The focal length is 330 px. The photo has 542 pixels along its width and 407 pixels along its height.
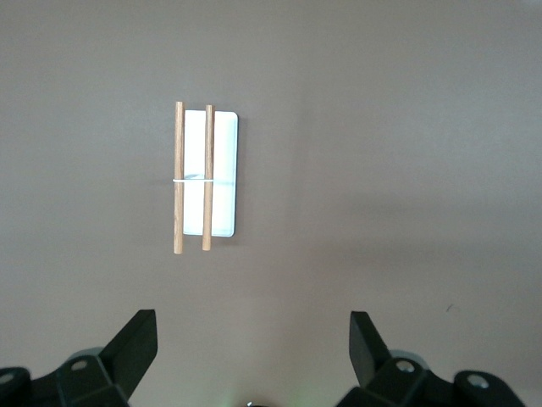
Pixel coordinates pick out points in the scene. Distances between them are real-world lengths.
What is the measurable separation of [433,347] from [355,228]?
30.5cm

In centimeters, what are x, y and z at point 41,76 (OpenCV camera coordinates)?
(-45.2, -25.4, 63.4)

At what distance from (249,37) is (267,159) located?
0.751 ft

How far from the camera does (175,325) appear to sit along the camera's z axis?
69.6cm

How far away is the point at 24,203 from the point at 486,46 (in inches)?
37.48

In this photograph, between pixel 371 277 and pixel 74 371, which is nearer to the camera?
pixel 74 371

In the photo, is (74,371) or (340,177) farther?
(340,177)

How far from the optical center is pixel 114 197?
2.175 ft

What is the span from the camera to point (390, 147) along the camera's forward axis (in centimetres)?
62.9

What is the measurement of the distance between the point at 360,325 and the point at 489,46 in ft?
2.23

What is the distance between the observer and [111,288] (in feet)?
2.26

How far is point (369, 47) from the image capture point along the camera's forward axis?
0.60 metres

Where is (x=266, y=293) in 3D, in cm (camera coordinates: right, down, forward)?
(-1.5, 17.9, 67.9)

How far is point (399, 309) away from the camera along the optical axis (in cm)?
67.3

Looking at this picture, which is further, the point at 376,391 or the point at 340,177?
the point at 340,177

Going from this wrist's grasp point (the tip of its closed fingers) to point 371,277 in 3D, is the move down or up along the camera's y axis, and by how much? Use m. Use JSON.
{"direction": "down", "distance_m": 0.081}

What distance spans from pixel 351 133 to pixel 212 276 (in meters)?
0.40

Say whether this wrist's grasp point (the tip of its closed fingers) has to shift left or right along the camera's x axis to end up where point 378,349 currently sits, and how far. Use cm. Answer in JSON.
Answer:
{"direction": "right", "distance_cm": 4.8}

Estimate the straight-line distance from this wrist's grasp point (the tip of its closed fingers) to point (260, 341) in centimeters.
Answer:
57.5

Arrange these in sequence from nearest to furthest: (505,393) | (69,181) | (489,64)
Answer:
(505,393), (489,64), (69,181)

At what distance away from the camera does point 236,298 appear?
0.68 m

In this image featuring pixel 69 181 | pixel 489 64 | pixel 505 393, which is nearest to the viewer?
pixel 505 393

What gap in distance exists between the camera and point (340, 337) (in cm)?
68.6

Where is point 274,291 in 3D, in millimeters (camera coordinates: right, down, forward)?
(2, 173, 678)

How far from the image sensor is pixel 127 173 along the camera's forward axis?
2.149ft

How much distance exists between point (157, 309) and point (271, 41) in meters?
0.58

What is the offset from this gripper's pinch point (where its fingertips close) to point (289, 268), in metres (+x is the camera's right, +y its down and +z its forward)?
(0.042, 0.062, 0.505)
